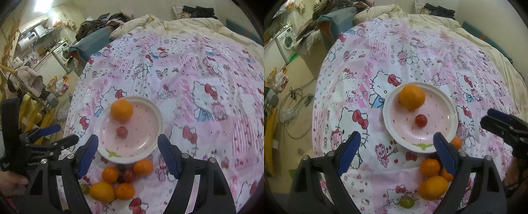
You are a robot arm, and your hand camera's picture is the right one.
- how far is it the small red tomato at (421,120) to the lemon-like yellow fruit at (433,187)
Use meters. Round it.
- The distance is about 0.16 m.
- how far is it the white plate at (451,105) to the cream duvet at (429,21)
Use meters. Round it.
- The distance is about 1.10 m.
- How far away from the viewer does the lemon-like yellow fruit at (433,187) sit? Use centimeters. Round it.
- Roughly 14 cm.
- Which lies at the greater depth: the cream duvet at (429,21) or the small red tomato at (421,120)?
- The cream duvet, by depth.
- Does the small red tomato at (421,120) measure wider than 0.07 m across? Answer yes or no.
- no
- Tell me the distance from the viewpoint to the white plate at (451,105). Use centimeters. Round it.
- Somewhere near 26 cm.
